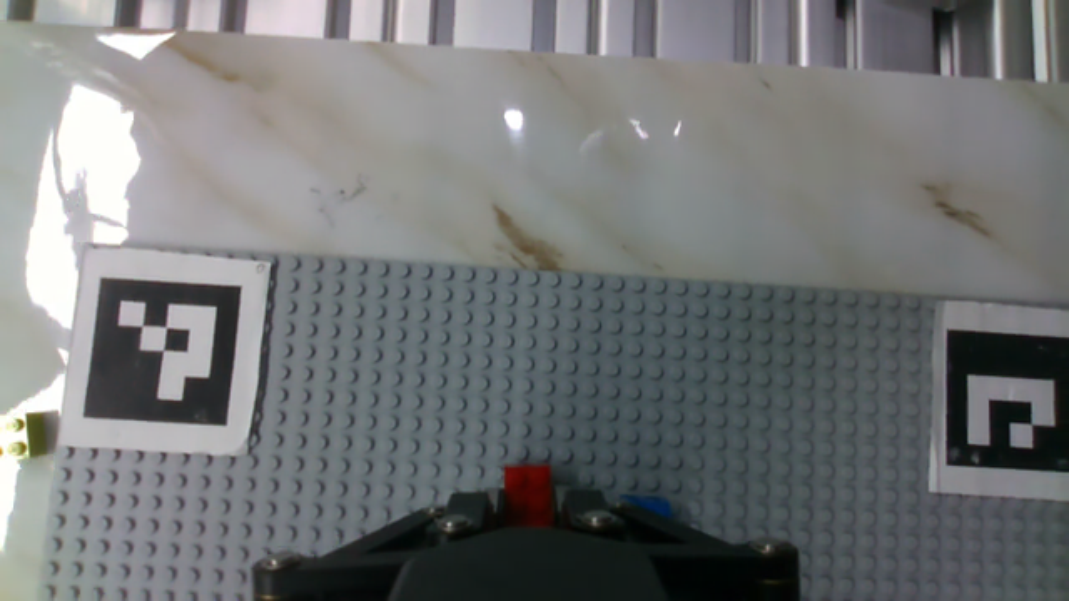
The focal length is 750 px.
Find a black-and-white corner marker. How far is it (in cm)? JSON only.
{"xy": [172, 308], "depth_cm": 27.2}
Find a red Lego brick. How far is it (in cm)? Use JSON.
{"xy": [528, 478], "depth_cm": 25.8}
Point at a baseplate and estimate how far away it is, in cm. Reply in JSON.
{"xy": [729, 398], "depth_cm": 28.0}
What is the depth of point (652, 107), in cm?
29.4
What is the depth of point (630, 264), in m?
0.286
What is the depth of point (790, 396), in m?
0.281
